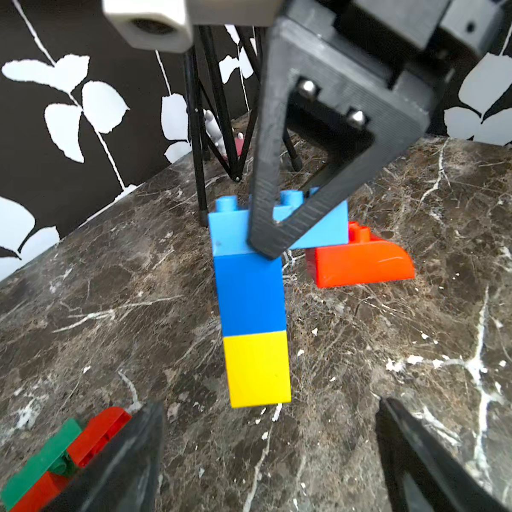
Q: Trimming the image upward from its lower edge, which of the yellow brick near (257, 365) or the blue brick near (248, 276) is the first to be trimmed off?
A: The yellow brick.
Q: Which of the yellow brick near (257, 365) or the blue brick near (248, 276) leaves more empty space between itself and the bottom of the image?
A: The blue brick.
